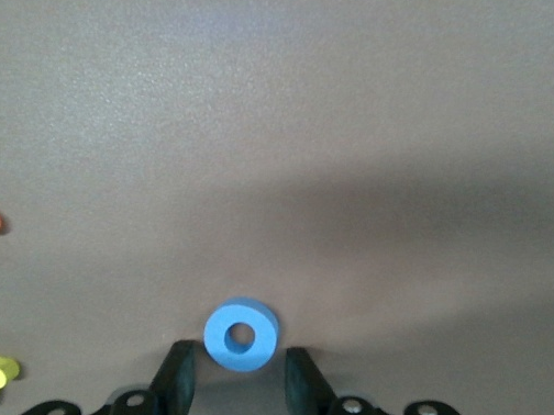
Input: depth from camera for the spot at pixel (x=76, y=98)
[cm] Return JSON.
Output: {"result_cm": 14.5}
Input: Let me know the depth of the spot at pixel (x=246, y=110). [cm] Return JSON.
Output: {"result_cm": 14.1}
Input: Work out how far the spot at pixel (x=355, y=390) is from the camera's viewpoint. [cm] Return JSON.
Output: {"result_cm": 15.2}
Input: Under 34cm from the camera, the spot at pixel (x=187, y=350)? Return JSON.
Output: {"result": true}
